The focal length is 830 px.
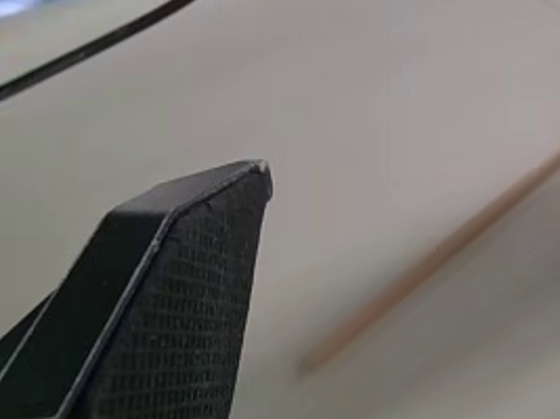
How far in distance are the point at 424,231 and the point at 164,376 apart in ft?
1.063

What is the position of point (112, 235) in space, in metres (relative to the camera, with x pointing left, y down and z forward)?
(0.015, 0.002, 0.078)

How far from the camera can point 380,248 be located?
0.386 meters

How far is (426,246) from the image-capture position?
0.380 metres

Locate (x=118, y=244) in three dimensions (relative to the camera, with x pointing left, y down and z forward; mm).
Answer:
(14, 3, 77)

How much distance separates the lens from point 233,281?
3.63 inches

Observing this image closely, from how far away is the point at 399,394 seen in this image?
31.8 centimetres

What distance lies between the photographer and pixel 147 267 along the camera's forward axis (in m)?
0.074

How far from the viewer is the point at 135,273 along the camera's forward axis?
0.238 ft

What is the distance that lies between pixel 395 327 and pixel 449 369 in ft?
0.107

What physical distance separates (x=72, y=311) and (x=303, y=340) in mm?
288

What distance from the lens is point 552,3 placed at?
527 millimetres

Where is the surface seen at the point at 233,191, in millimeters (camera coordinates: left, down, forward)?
(5, -2, 93)

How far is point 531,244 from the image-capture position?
0.366 meters

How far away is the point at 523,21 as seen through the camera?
51.8cm
